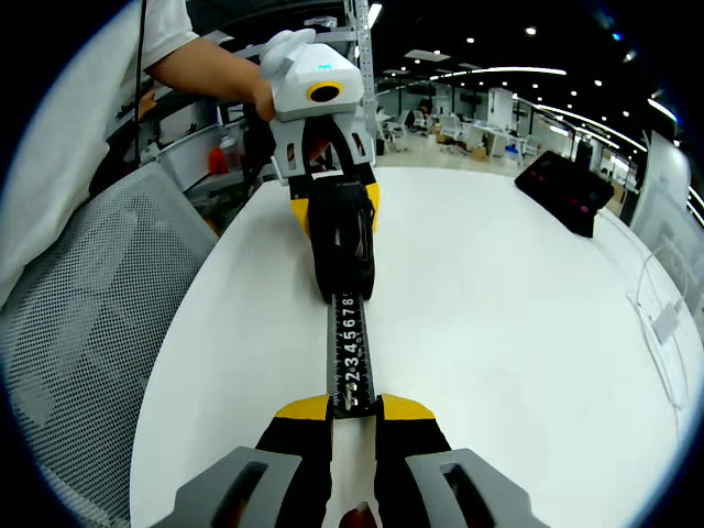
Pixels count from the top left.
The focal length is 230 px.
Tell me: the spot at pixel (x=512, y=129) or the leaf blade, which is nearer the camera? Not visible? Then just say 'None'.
None
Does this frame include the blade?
Yes
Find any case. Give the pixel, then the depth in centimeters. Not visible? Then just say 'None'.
(x=342, y=243), 15.9 cm
